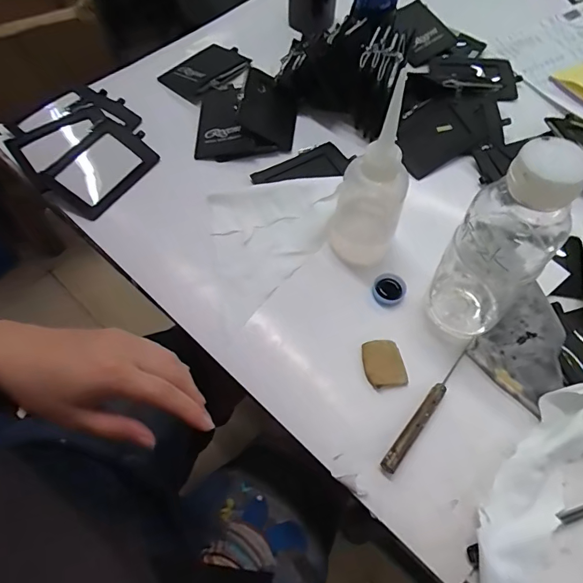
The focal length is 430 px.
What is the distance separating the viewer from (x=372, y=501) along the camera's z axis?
1.055 feet

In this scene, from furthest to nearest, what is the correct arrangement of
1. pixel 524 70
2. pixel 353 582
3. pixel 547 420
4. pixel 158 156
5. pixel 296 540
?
1. pixel 353 582
2. pixel 524 70
3. pixel 158 156
4. pixel 296 540
5. pixel 547 420

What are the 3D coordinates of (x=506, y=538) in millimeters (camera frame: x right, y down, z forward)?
(153, 177, 304)

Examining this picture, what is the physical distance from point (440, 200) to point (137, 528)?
1.518ft

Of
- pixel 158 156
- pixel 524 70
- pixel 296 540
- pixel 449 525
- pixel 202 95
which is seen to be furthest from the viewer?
pixel 524 70

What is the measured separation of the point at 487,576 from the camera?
29.2cm

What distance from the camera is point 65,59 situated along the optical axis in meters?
0.875

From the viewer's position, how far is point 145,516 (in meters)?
0.396

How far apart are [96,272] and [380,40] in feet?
3.611

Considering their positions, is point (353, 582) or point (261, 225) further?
point (353, 582)

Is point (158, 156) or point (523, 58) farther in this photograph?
point (523, 58)

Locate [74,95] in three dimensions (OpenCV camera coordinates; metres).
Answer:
(-0.267, -0.241, 0.523)

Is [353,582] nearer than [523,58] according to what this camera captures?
No

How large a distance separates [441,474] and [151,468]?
0.290 m

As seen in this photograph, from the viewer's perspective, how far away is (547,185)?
24.1 cm

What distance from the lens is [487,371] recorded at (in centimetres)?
36.9

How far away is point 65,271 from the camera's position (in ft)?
4.339

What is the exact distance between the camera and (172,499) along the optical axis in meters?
0.445

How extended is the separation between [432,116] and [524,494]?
408 mm

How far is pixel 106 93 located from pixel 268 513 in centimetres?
52.4

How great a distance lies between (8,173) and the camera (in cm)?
115.8

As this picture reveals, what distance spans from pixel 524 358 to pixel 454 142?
0.906ft

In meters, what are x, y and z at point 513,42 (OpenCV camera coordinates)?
(0.331, -0.372, 0.634)
